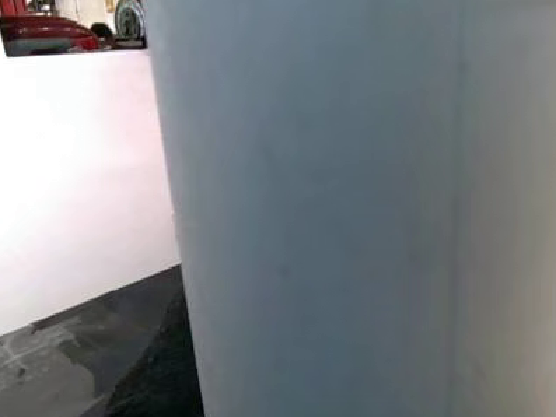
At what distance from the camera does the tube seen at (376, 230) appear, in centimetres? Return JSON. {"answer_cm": 5.5}
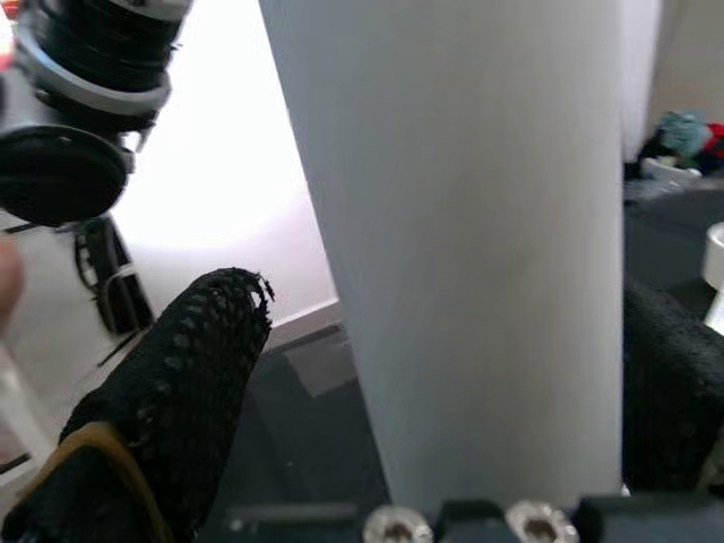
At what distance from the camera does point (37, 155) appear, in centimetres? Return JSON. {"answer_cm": 21.7}
